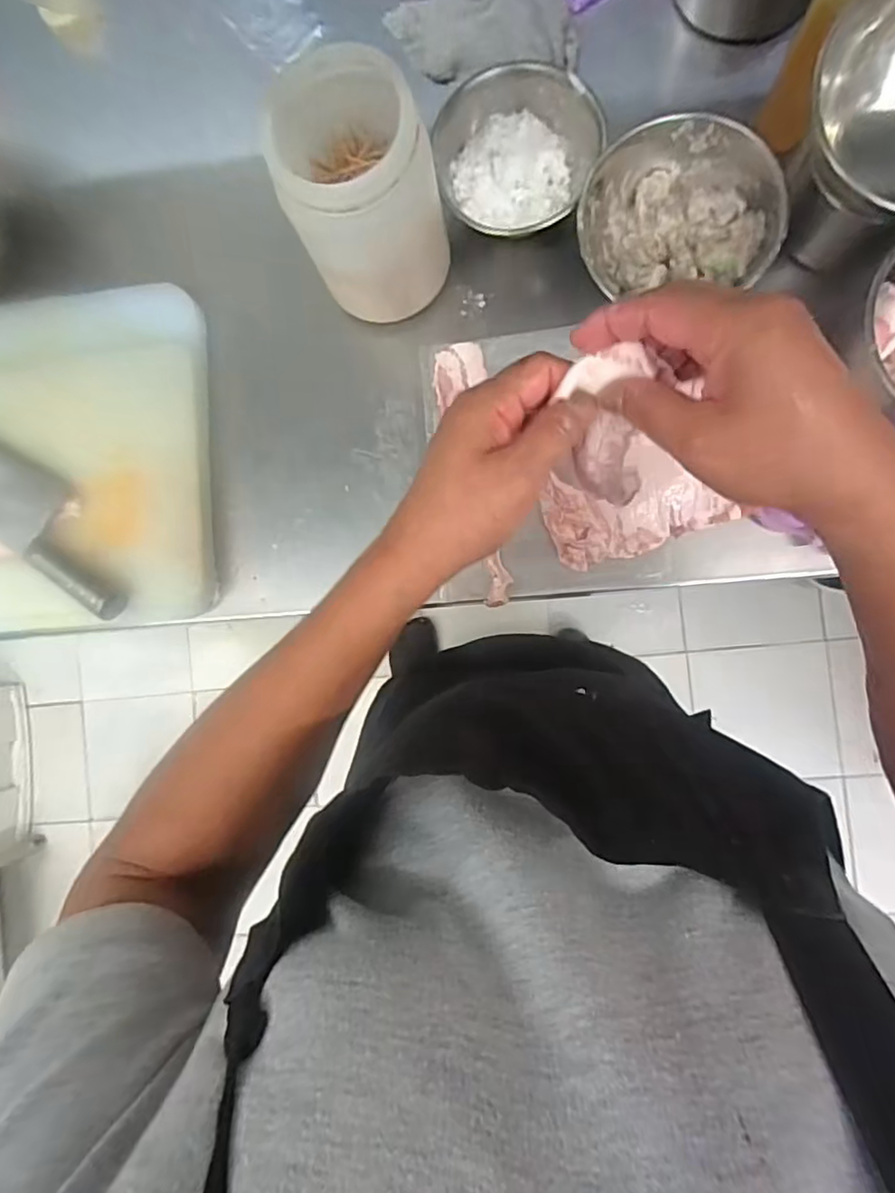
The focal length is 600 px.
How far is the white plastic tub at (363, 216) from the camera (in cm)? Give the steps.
Opposite edges: (314, 48), (405, 320)
True size ≈ 24.4 cm
Apparent size = sqrt((405 - 314)^2 + (320 - 48)^2) = 287 px
Depth = focal length * true size / apparent size = 600 * 24.4 / 287 = 51.0 cm
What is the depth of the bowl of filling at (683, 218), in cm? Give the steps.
Opposite edges: (576, 209), (789, 209)
True size ≈ 18.8 cm
Apparent size = 789 - 576 = 213 px
Depth = focal length * true size / apparent size = 600 * 18.8 / 213 = 53.0 cm
